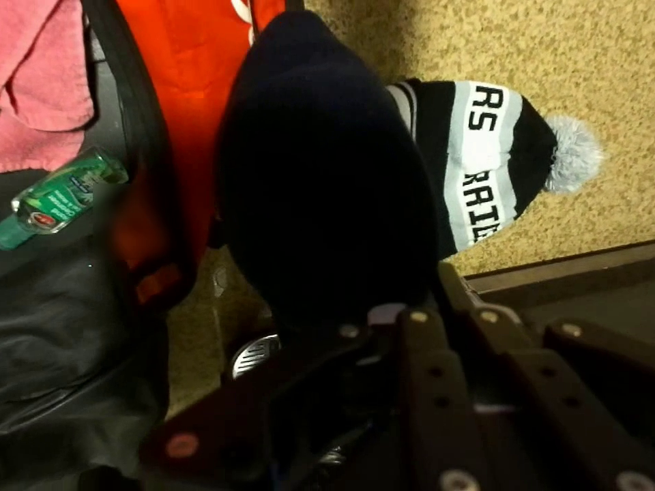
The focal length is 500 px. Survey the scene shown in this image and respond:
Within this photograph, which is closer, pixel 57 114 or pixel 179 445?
pixel 179 445

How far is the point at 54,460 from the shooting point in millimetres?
397

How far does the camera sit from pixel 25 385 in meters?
0.354

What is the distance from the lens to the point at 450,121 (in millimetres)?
475

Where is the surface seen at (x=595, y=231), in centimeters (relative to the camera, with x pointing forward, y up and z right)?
(63.4, 1.8, 34.4)

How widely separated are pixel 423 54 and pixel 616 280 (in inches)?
14.29

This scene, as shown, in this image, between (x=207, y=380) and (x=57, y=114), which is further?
(x=207, y=380)

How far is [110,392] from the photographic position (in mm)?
388

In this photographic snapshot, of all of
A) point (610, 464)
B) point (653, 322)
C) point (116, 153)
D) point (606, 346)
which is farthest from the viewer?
point (653, 322)

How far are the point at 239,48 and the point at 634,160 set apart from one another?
0.494m

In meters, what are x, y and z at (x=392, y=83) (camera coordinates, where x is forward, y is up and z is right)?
(0.468, 0.152, 0.061)

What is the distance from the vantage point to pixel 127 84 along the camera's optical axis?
32.4 cm

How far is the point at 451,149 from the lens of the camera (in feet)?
1.594

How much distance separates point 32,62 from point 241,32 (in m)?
0.141

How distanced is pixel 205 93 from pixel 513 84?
1.049ft

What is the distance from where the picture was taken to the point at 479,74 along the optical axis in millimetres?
486

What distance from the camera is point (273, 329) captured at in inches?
20.59

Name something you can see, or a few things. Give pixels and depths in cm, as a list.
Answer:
- pink cloth (1,82): 31.9 cm
- orange bag (187,89): 33.3 cm
- pom-pom knit hat (477,157): 49.5 cm
